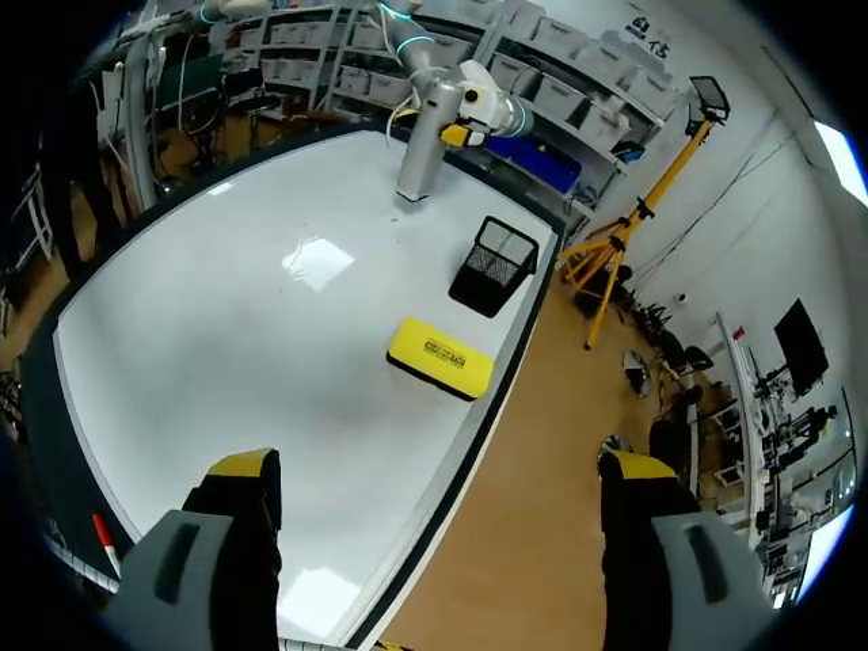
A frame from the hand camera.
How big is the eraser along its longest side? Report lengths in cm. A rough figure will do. 11
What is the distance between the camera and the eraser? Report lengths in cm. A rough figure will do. 29
